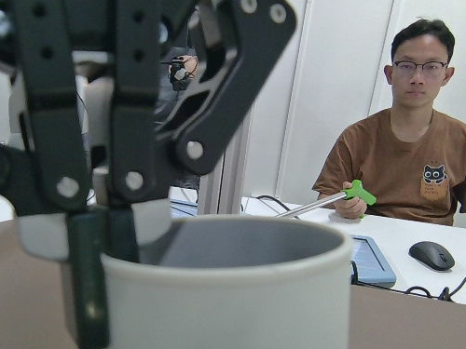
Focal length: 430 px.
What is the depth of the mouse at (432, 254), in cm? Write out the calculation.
True size: about 9.3 cm
Edges: (415, 244), (452, 266)
Size in pixels = sqrt((452 - 415)^2 + (266 - 244)^2) = 43 px
Depth = focal length * true size / size in pixels = 430 * 9.3 / 43 = 93.0 cm
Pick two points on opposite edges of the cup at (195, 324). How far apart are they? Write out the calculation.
True size: about 7.2 cm
Edges: (110, 324), (348, 324)
Size in pixels = 348 - 110 = 238 px
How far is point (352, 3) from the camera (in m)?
2.202
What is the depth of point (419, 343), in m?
0.522
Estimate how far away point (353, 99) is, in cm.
235.3
